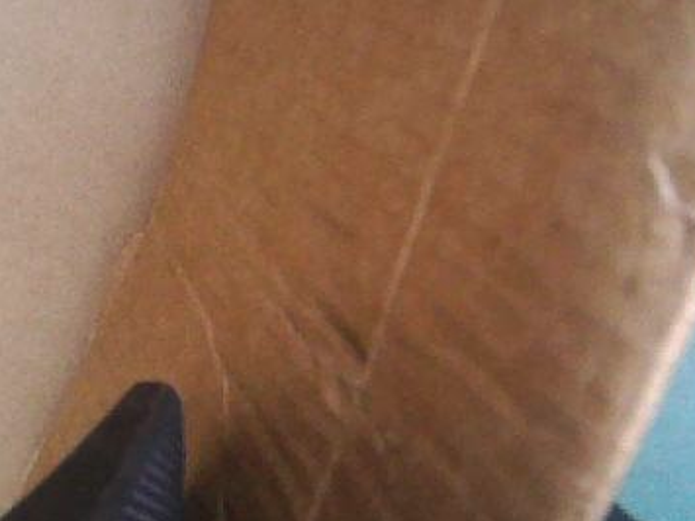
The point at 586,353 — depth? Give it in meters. 0.075 m
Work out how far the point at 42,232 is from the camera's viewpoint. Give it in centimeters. 17.4 cm
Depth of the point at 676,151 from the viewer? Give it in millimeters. 71 mm
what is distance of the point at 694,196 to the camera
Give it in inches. 2.8 in
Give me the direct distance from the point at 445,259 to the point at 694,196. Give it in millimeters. 26 mm
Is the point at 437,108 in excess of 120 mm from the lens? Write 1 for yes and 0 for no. 0
